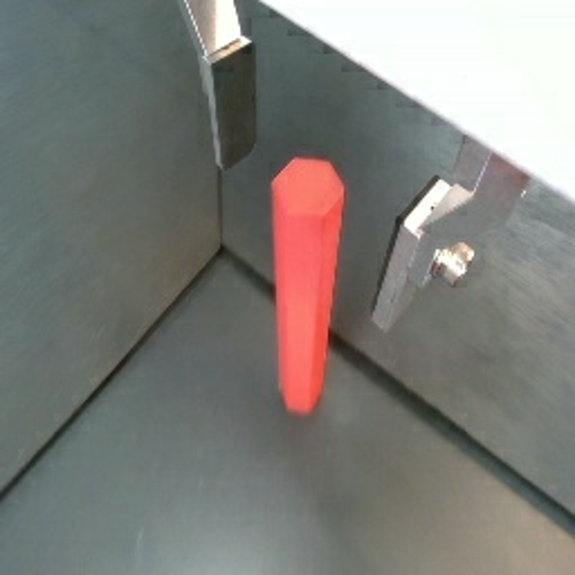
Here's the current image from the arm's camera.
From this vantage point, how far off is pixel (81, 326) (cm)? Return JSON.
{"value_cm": 26.7}
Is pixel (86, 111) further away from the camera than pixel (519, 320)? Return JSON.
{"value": true}
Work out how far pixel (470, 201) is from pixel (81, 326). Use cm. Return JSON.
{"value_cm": 27.0}
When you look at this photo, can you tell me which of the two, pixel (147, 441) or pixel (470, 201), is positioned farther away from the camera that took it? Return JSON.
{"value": "pixel (147, 441)"}
